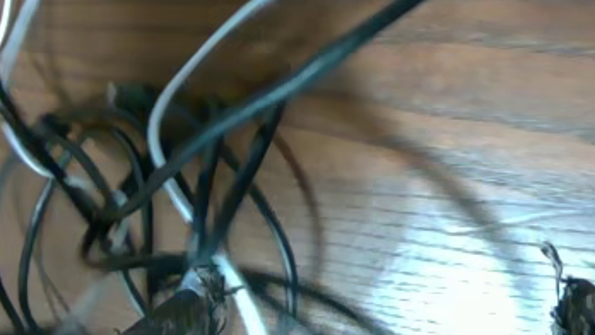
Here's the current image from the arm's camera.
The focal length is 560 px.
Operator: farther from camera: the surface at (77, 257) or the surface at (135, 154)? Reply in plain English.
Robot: Between the surface at (77, 257) and the surface at (135, 154), the greater distance from the camera belongs to the surface at (77, 257).
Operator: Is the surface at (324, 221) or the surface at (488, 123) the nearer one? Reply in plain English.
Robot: Checking the surface at (324, 221) against the surface at (488, 123), the one with less depth is the surface at (488, 123).
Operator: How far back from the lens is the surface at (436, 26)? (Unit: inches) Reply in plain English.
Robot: The camera is separated from the surface at (436, 26) by 7.0 in.
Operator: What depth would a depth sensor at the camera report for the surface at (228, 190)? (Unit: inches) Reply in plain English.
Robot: The distance between the lens and the surface at (228, 190) is 9.5 in.
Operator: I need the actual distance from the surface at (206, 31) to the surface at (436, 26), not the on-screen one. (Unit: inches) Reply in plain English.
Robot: Taking depth into account, the surface at (206, 31) and the surface at (436, 26) are 3.9 in apart.
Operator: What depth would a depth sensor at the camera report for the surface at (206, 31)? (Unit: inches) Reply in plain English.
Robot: Measured from the camera, the surface at (206, 31) is 9.1 in away.
